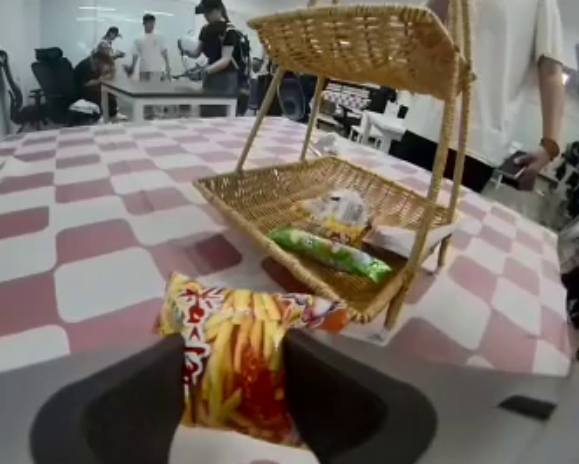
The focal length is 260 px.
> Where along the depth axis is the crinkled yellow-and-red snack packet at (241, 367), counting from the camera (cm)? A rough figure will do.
~9 centimetres
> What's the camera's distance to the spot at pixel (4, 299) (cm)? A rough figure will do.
~13 centimetres
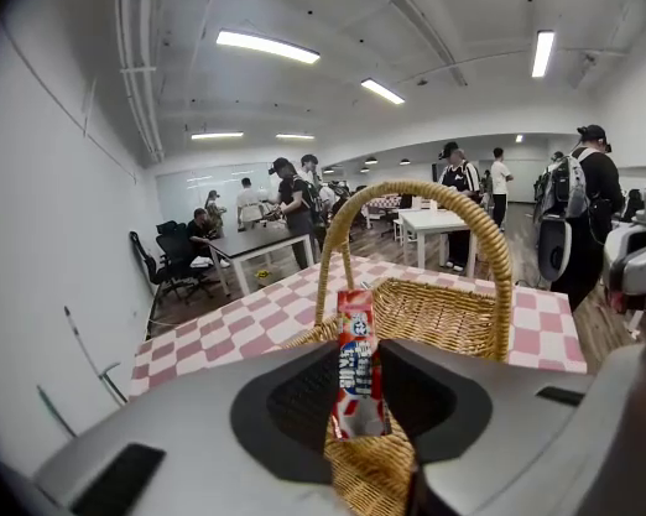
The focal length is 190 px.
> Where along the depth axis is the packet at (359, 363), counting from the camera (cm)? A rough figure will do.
~10 centimetres
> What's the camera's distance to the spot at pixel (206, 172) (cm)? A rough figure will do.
~432 centimetres
